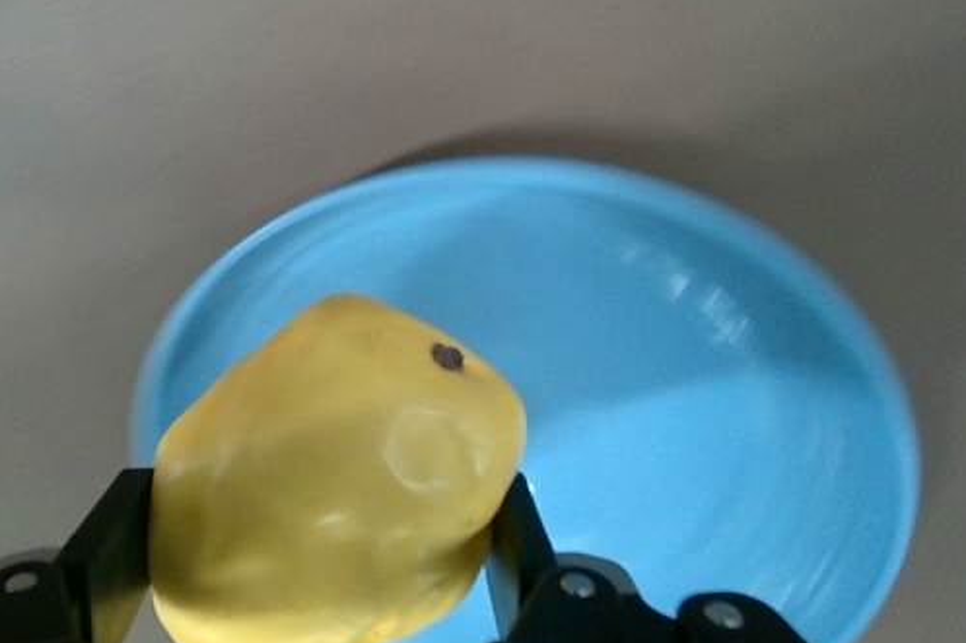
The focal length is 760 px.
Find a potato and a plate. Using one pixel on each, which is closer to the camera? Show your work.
Potato: pixel (335, 507), depth ≈ 12.4 cm
Plate: pixel (683, 405), depth ≈ 19.3 cm
Compare the depths: 12.4 < 19.3
Answer: potato
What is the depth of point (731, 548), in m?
0.209
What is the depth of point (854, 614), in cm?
19.4
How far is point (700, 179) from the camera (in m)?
0.173
